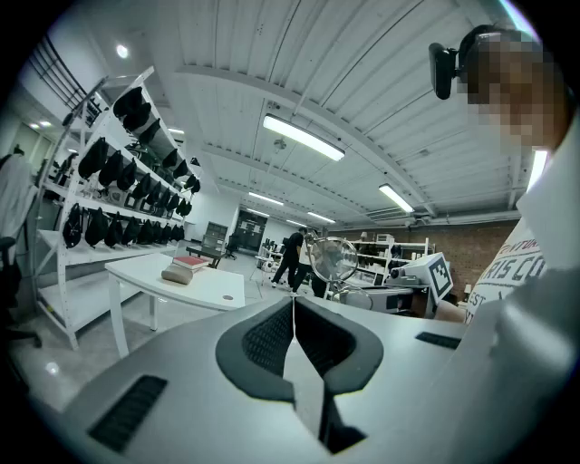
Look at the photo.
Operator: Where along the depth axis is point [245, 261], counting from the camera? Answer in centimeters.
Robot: 491.0
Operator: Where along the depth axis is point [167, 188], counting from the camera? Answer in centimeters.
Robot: 124.9
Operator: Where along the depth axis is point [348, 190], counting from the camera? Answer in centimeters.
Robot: 335.3
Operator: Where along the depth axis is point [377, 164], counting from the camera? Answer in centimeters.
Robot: 206.8
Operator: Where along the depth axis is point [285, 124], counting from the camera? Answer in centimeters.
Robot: 142.8
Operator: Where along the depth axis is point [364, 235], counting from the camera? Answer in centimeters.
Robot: 423.0
